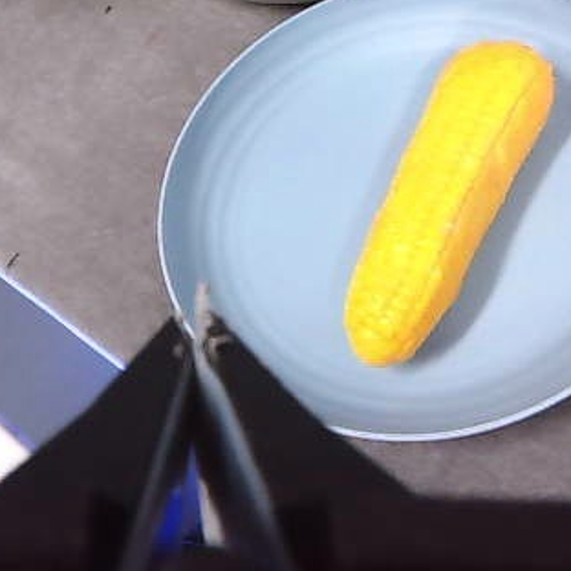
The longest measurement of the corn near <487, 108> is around 12.8 cm.
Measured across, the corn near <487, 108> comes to 3.7 cm.
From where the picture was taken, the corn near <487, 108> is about 29.5 cm away.
